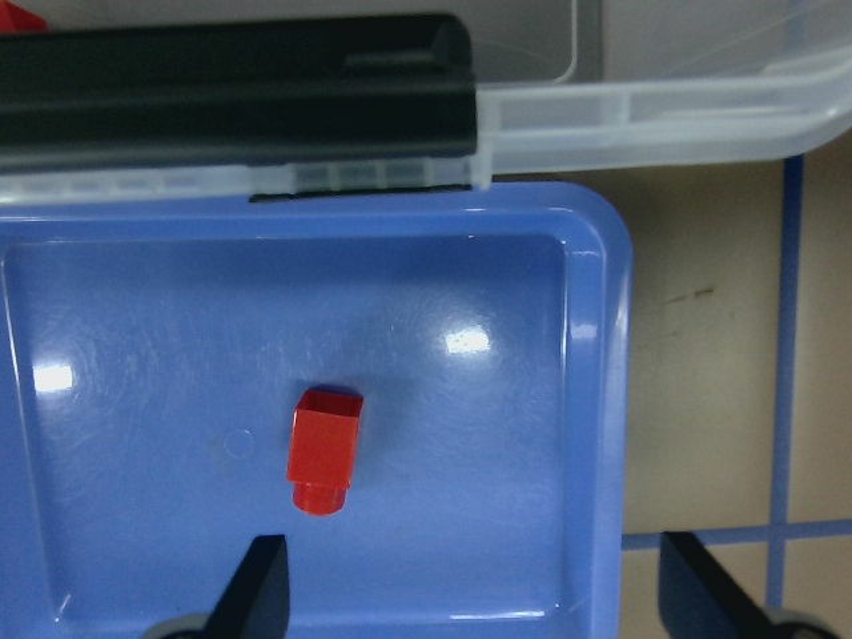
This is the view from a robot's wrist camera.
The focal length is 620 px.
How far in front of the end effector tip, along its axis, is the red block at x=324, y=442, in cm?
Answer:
13.7
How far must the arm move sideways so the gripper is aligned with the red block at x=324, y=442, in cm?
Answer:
left 6.4
